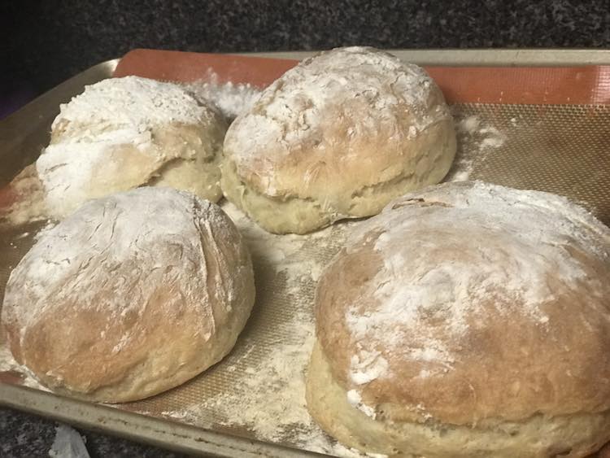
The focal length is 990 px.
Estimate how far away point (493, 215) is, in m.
0.489
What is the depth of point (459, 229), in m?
0.480
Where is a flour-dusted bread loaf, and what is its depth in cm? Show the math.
Location: (337, 140)
Endpoints: (222, 185), (443, 99)
Span in pixels = √((443 - 222)² + (185 - 99)²) = 237 px
Actual span ≈ 14.0 cm
Depth = focal length × actual span / span in pixels = 990 × 14.0 / 237 = 58.5 cm
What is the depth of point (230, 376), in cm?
52.9
